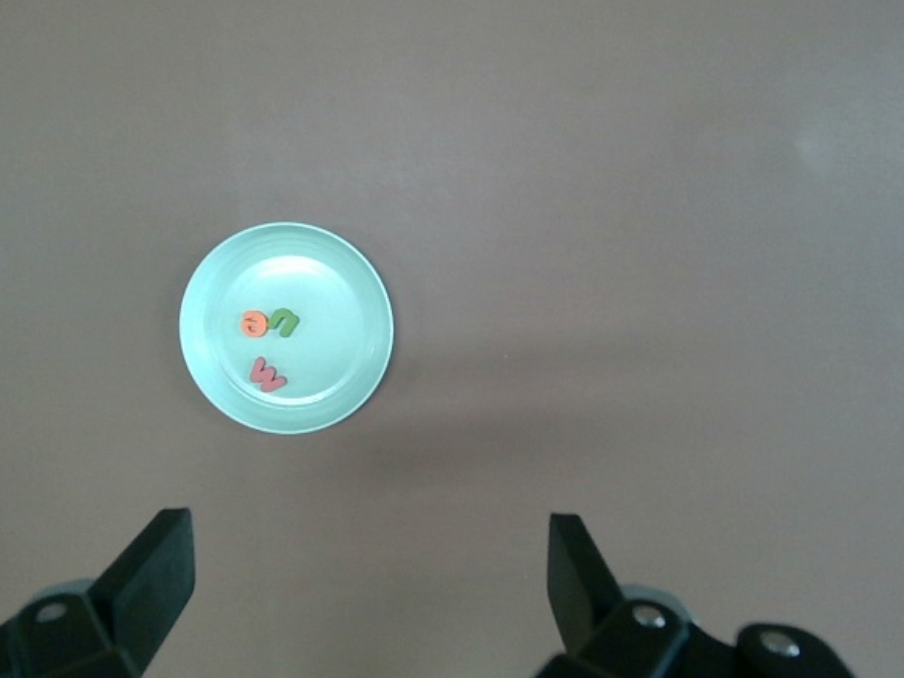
From the wrist cam's point of view, where is the blue plate at (x=284, y=311) relative to the gripper's aim, horizontally and vertically? Reply in plain English. Needs 11.1 cm to the left and 0.5 cm up to point at the blue plate at (x=284, y=311).
How far is the blue plate at (x=284, y=311) in front of your fingers, counting only the gripper's forward direction? Tell me briefly. 42.1 cm from the fingertips.
